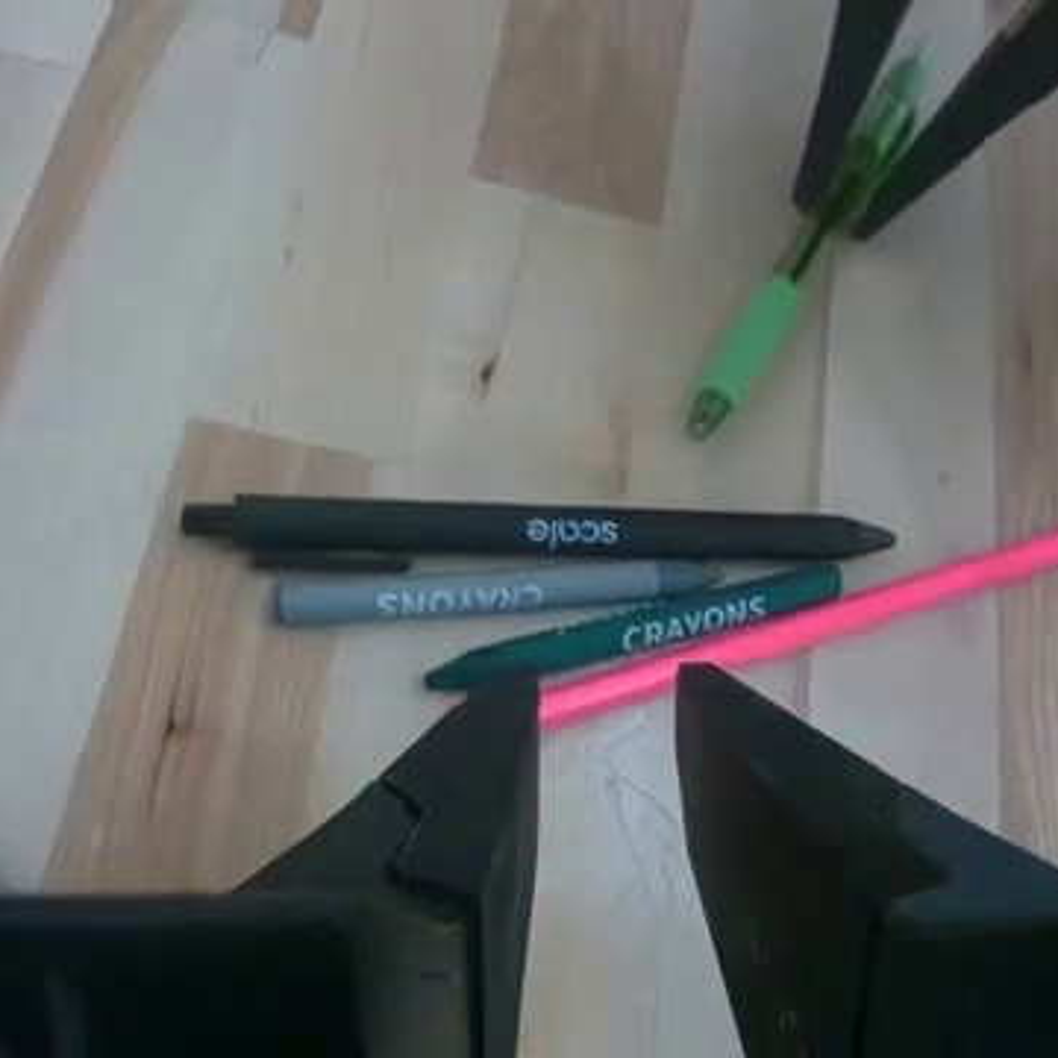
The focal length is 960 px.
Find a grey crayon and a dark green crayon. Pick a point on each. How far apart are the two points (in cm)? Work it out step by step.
Grey crayon: pixel (454, 598), depth ≈ 18.3 cm
Dark green crayon: pixel (662, 624), depth ≈ 18.9 cm
Difference across the image ≈ 4.1 cm
Depth difference = 18.9 − 18.3 = 0.6 cm
Distance = √(difference across the image² + depth difference²) = √(4.1² + 0.6²) = 4.1 cm
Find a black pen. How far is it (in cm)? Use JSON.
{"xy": [530, 530], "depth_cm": 18.7}
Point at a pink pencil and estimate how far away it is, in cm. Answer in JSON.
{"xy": [839, 624], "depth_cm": 19.9}
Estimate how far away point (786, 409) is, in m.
0.217
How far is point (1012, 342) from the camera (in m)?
0.237
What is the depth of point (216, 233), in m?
0.203
